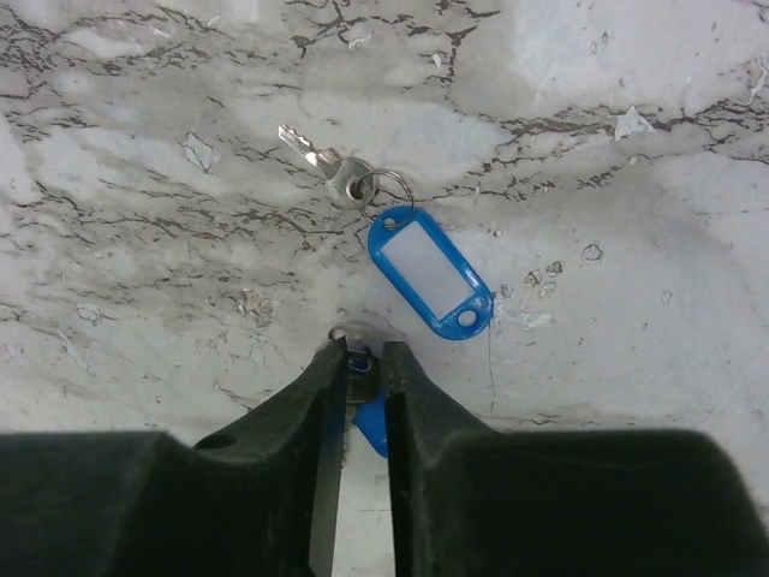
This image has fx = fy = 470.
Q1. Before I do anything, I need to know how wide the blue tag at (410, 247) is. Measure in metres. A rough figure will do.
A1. 0.02 m

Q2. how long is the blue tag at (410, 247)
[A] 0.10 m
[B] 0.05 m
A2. B

